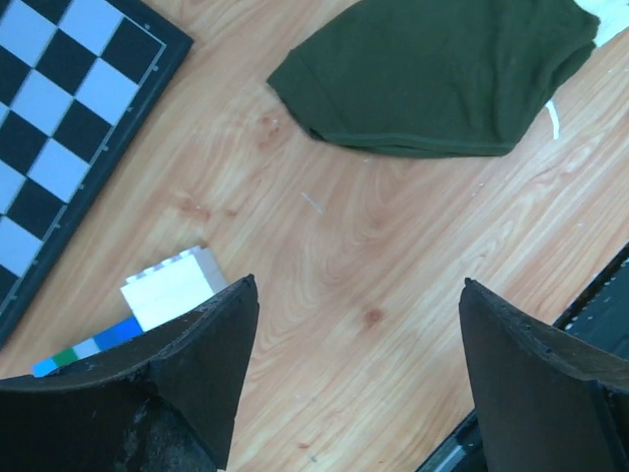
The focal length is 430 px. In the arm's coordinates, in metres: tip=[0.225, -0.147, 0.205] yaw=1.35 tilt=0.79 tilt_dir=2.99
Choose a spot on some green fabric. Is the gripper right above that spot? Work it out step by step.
Green fabric: at (424, 78)
Spot straight below the gripper: (375, 231)
Error right in the picture ≈ 0.035 m
Error up in the picture ≈ 0.114 m
Picture right, in the arm's axes = (cos(yaw), sin(yaw)) = (cos(1.35), sin(1.35)) = (0.219, 0.976)
Picture up, in the arm's axes = (-sin(yaw), cos(yaw)) = (-0.976, 0.219)
Move = error right × picture right + error up × picture up = 0.035 × (0.219, 0.976) + 0.114 × (-0.976, 0.219) = (-0.104, 0.059) m
New position = tip + move = (0.225, -0.147) + (-0.104, 0.059) = (0.121, -0.088) m
Distance to move = √((-0.104)² + 0.059²) = 0.120 m
Lined up (within 0.02 m)? 0.120 ≥ 0.02, so no
